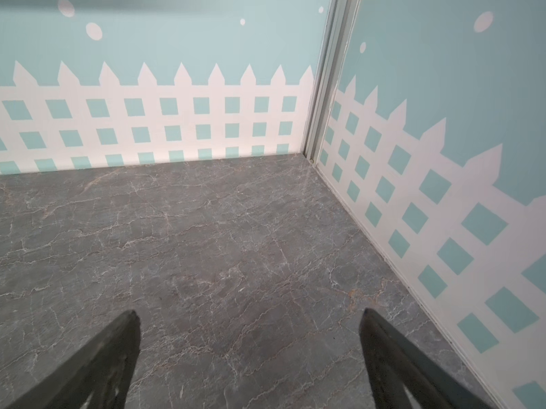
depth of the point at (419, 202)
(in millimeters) 325
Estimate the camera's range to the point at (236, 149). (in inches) 19.9
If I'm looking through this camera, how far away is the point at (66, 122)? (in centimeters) 36.6
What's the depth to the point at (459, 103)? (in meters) 0.262
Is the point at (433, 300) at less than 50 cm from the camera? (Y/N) Y
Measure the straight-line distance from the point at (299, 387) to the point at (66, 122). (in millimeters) 509
